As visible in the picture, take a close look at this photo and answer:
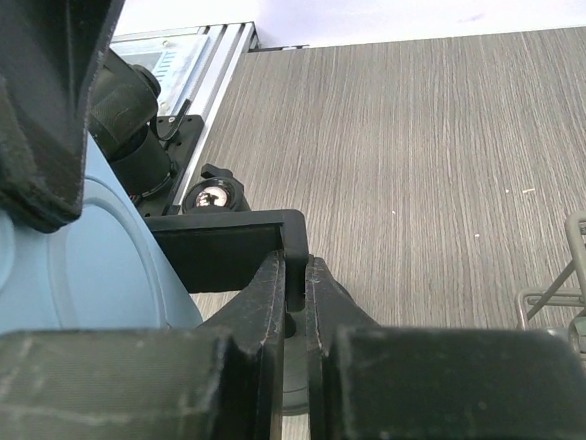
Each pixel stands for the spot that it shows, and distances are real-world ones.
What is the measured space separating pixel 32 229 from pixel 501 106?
1.434 ft

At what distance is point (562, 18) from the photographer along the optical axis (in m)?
0.505

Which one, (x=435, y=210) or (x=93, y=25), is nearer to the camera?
(x=93, y=25)

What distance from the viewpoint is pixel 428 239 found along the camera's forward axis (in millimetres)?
330

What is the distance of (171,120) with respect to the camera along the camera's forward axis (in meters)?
0.474

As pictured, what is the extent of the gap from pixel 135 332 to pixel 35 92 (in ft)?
0.176

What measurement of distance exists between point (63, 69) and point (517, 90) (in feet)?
1.461

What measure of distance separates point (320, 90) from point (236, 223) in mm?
371

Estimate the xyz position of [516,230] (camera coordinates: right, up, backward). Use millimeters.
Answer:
(185, -9, -318)

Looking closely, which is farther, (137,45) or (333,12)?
(137,45)

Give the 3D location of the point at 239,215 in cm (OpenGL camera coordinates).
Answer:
(-1.9, 0.2, -14.1)

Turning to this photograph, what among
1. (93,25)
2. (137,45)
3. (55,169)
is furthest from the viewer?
(137,45)

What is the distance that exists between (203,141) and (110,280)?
15.32 inches

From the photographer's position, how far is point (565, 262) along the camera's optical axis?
29.4 cm

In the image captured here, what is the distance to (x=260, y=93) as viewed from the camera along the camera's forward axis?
49.0cm

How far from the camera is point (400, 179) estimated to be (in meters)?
0.371

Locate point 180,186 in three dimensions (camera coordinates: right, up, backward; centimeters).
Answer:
(-12.1, 3.6, -42.6)

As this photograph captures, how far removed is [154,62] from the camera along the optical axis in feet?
1.897

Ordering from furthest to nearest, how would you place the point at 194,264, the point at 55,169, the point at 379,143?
the point at 379,143 > the point at 194,264 > the point at 55,169

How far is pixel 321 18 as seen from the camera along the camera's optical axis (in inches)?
22.31

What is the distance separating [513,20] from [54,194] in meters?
0.627

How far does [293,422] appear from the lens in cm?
27.2

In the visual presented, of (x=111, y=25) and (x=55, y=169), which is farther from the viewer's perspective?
(x=111, y=25)
